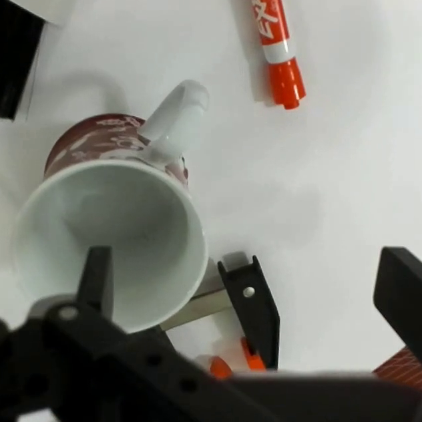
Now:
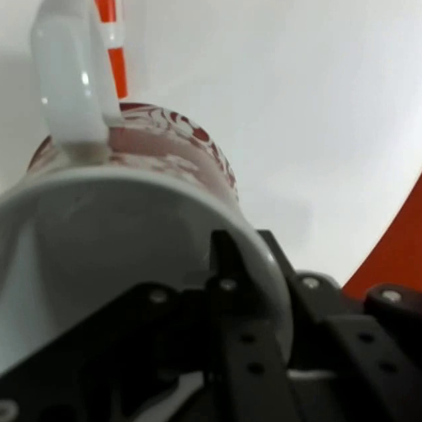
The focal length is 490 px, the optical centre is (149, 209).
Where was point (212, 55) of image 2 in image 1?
[366, 37]
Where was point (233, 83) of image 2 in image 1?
[389, 54]
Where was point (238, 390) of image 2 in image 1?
on the gripper
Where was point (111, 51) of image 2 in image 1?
[284, 65]
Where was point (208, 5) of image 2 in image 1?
out of view
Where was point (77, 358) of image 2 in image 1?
on the gripper
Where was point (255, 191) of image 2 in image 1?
out of view
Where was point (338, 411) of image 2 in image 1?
on the gripper
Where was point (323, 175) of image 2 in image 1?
out of view
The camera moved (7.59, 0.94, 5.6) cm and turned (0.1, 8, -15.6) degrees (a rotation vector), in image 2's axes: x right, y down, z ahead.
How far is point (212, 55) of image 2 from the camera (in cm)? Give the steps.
In image 1: (366, 37)
Lens distortion: small
Corrected for the turn = (366, 37) rotated by (-0.1, -8, 15.6) degrees = (324, 100)
Disparity in x = 324 − 212 = 112 px
Pixels from centre = 324 − 149 = 175 px
Depth = (focal length × move right − pixels from centre × move ahead) / disparity = (490 × 7.59 − 175 × 5.6) / 112 = (3719.1 − 980) / 112 = 2739.1 / 112 = 24.5 cm
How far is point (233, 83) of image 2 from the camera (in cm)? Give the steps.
In image 1: (389, 54)
Lens distortion: small
Corrected for the turn = (389, 54) rotated by (-0.1, -8, 15.6) degrees = (340, 121)
Disparity in x = 340 − 233 = 107 px
Pixels from centre = 340 − 149 = 191 px
Depth = (focal length × move right − pixels from centre × move ahead) / disparity = (490 × 7.59 − 191 × 5.6) / 107 = (3719.1 − 1069.6) / 107 = 2649.5 / 107 = 24.8 cm
